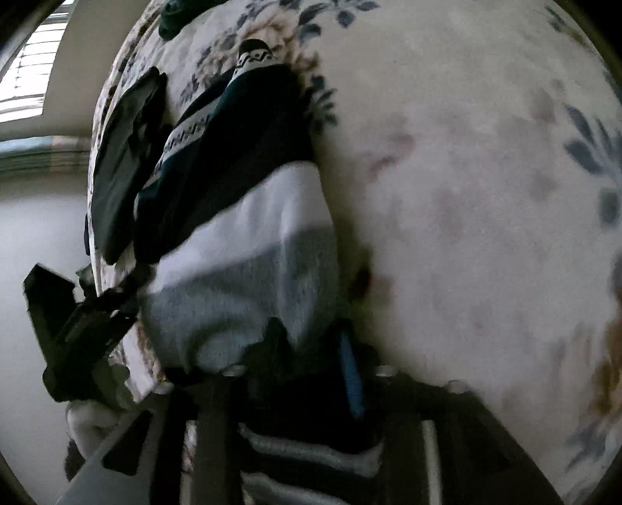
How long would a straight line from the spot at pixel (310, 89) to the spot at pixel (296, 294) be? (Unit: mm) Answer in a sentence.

The direct distance between the spot at pixel (310, 89) and the spot at pixel (296, 294) works out to 128mm.

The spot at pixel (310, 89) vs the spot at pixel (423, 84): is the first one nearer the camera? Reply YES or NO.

NO

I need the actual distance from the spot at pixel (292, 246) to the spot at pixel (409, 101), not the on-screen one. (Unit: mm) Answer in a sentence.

The vector from the spot at pixel (292, 246) to the spot at pixel (409, 101) has a length of 103mm.

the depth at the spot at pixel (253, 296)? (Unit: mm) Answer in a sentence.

From the viewpoint of this photo, the spot at pixel (253, 296) is 128mm away.

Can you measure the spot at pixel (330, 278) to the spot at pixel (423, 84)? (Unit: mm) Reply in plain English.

Straight-line distance, the spot at pixel (330, 278) to the spot at pixel (423, 84): 120mm.

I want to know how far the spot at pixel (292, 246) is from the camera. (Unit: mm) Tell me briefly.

The depth of the spot at pixel (292, 246) is 109mm.

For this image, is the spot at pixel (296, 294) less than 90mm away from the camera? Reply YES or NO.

NO

